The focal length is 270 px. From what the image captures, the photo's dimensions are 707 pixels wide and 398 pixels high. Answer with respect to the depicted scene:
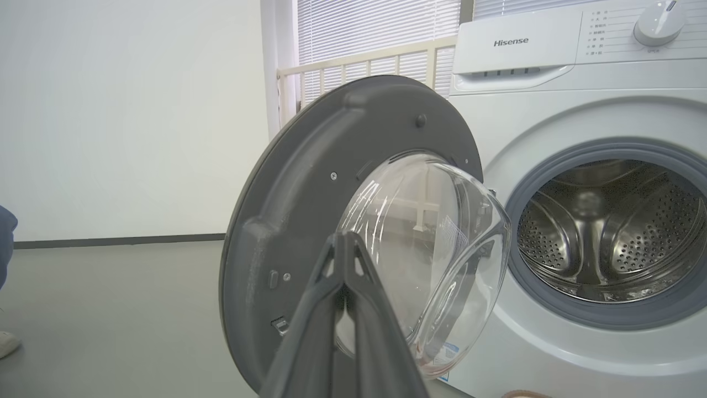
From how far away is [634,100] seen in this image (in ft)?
1.232

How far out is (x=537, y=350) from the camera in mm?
551

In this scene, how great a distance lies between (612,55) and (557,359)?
1.844ft

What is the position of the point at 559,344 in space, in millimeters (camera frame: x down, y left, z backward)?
(267, -413, -520)

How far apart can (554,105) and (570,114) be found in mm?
30

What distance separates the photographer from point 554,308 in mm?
525

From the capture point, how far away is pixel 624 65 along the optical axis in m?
0.375

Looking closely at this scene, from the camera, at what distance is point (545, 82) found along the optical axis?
44.9cm

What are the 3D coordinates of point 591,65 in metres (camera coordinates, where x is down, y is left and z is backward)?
(-0.233, -0.377, -0.403)

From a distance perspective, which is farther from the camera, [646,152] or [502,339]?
[502,339]

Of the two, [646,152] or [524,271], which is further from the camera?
[524,271]

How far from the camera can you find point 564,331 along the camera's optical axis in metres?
0.514

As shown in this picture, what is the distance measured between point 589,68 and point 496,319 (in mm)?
515

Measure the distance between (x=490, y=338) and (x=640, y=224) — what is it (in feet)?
1.622

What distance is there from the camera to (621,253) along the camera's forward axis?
2.256 ft

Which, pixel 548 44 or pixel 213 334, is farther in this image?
pixel 213 334

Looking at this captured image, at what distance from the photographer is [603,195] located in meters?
0.696

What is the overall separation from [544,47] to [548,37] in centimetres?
1.6

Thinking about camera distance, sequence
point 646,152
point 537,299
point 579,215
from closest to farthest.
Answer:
point 646,152 < point 537,299 < point 579,215

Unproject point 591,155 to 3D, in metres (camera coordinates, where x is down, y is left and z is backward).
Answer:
(-0.096, -0.400, -0.436)

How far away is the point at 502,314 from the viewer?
0.587 meters

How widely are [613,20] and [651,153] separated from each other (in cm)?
21.1

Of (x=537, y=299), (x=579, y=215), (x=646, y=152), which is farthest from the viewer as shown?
(x=579, y=215)
